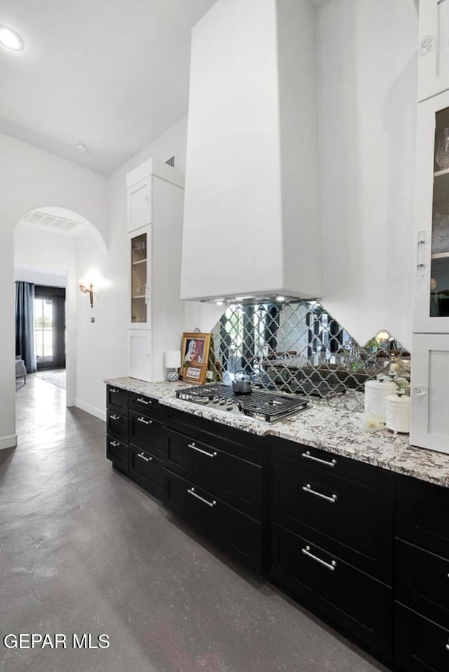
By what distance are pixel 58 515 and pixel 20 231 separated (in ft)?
15.2

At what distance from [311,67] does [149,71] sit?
1.42 meters

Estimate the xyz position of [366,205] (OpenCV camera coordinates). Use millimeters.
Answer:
(905, -829, 1938)

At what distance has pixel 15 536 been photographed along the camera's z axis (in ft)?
6.86

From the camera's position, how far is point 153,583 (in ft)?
5.59

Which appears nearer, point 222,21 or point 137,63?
point 222,21

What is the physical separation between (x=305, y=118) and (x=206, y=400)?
2.00m

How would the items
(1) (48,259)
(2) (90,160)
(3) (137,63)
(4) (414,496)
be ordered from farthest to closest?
(1) (48,259) > (2) (90,160) > (3) (137,63) > (4) (414,496)

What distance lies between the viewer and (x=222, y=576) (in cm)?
176

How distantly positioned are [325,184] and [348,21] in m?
1.03

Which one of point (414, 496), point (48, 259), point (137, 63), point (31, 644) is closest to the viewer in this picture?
point (414, 496)

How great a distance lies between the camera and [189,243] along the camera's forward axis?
2295 mm

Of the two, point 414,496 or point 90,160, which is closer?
point 414,496

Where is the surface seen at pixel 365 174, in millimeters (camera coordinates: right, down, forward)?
(896, -1030, 1937)

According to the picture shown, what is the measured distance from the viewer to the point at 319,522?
1414 mm

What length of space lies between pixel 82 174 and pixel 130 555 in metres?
4.37

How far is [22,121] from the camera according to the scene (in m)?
3.22

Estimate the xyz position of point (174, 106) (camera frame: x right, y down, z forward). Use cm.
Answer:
(-50, -229, 303)

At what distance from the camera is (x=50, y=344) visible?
1002 cm

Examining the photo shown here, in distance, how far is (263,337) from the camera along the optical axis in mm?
2479

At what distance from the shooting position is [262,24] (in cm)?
188

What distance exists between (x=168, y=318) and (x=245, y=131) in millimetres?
1688

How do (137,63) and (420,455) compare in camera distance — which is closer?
(420,455)
